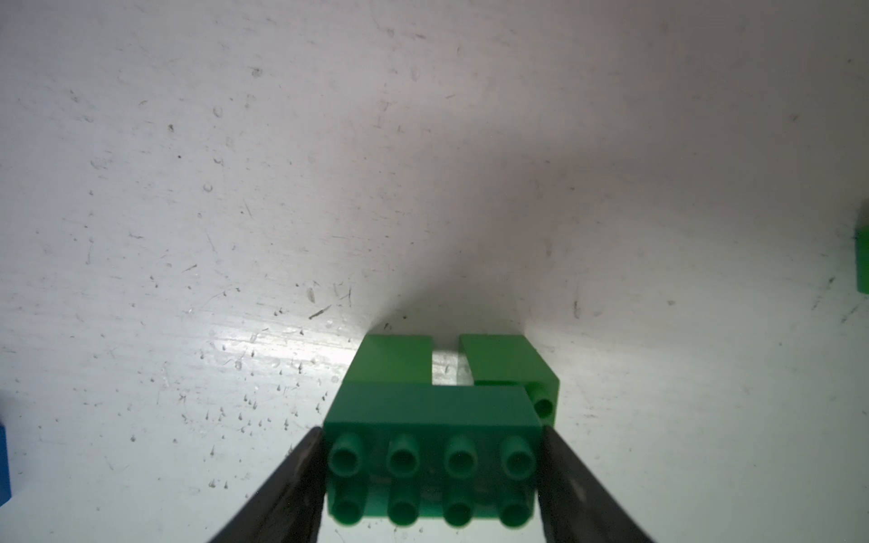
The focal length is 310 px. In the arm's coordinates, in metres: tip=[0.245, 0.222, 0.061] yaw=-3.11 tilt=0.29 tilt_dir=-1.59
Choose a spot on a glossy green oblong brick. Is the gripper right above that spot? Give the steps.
Glossy green oblong brick: at (433, 408)
Where the gripper would land: (434, 442)
Error right in the image ≈ -0.001 m
Error up in the image ≈ 0.014 m
Image right, in the arm's axes = (cos(yaw), sin(yaw)) = (cos(-3.11), sin(-3.11)) = (-1.000, -0.032)
Image up, in the arm's axes = (-sin(yaw), cos(yaw)) = (0.032, -1.000)
Move = error right × image right + error up × image up = -0.001 × (-1.000, -0.032) + 0.014 × (0.032, -1.000) = (0.001, -0.014) m
New position = tip + move = (0.245, 0.222) + (0.001, -0.014) = (0.246, 0.208) m
Distance to move = √(0.001² + (-0.014)²) = 0.014 m
Lined up (within 0.02 m)? 0.014 < 0.02, so yes
